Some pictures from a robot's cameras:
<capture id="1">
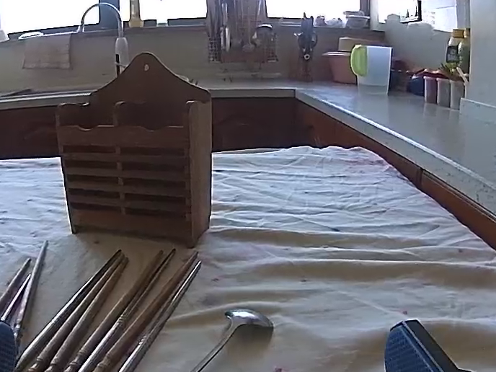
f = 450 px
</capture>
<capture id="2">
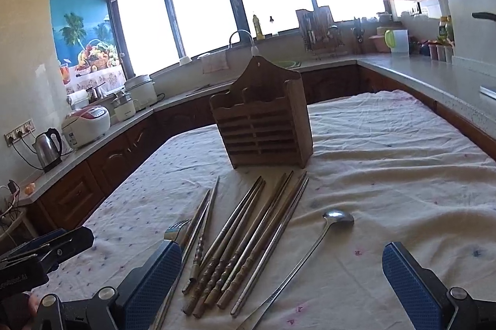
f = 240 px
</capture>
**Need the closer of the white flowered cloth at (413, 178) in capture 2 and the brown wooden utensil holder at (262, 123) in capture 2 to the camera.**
the white flowered cloth

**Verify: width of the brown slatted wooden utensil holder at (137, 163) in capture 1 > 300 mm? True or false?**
false

